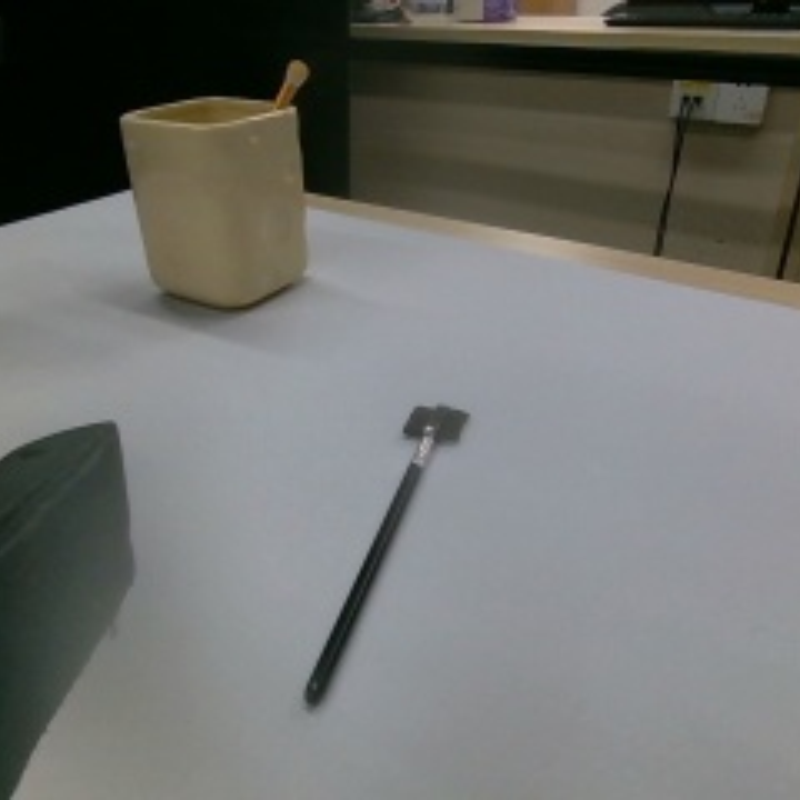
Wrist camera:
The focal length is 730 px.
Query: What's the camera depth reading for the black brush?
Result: 254 millimeters
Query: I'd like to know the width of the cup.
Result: 98 millimeters
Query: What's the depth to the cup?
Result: 403 millimeters
